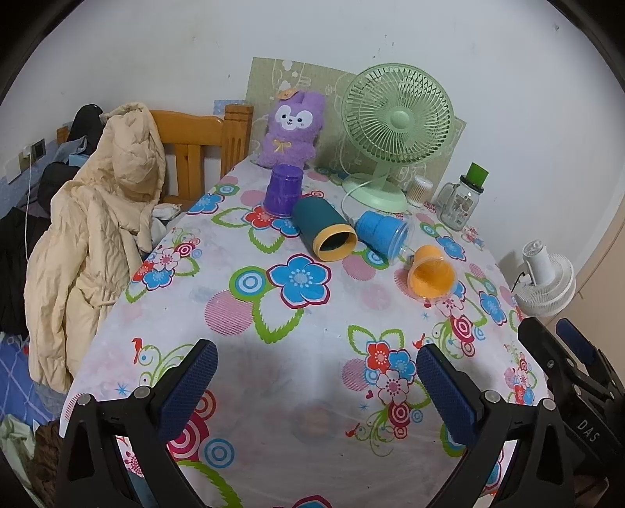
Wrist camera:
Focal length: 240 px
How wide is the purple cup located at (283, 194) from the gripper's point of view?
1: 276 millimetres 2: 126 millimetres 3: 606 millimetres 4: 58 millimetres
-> 4
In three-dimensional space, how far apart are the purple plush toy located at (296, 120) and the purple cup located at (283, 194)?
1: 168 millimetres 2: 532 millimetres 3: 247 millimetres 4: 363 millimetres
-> 3
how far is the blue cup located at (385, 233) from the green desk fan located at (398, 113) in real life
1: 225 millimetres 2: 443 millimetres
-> 1
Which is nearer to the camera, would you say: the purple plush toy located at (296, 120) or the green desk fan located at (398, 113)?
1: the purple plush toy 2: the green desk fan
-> 2
